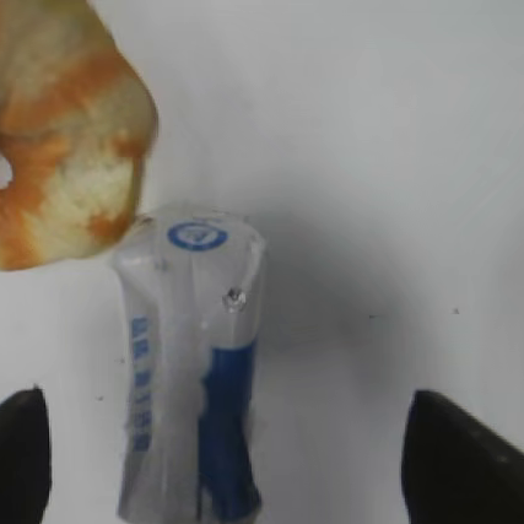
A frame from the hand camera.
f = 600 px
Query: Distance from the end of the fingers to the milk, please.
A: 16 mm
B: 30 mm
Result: A
